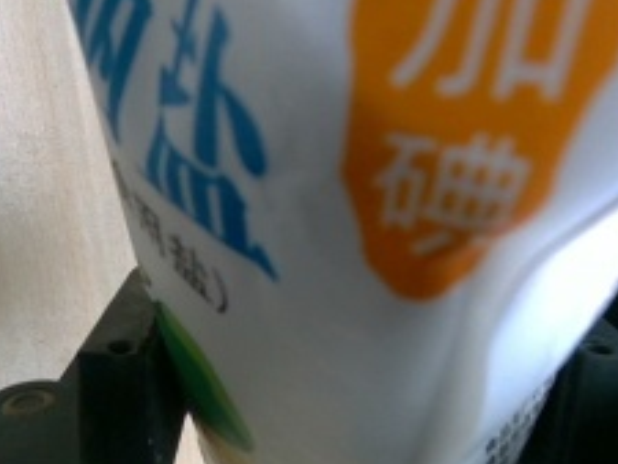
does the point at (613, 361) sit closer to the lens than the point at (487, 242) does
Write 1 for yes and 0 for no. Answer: 0
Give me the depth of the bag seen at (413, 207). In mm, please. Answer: It's roughly 46 mm from the lens.
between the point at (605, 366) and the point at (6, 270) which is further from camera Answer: That would be the point at (6, 270).
